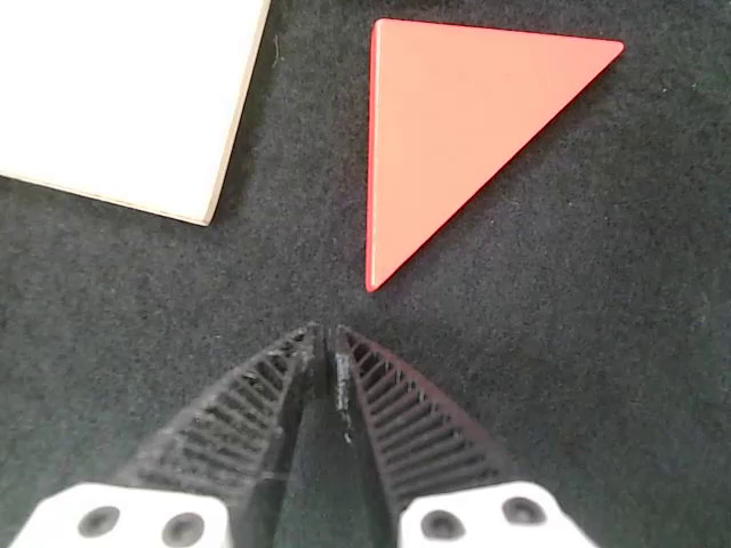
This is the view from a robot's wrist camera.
What's the distance between the red triangle seen at (457, 127) and pixel (230, 336)? Answer in cm. No need to be exact.
Answer: approximately 8 cm
distance camera pixel (456, 125)
Answer in cm. No need to be exact.
Answer: approximately 14 cm
Could you estimate how far the red triangle seen at (457, 127) is from the camera? Answer in cm. No need to be exact.
Answer: approximately 14 cm
Depth of pixel (356, 528) from the viewer? Answer in cm. No need to be exact.
Answer: approximately 13 cm
camera to pixel (230, 336) distance pls
Answer in cm. No need to be exact.
Answer: approximately 13 cm
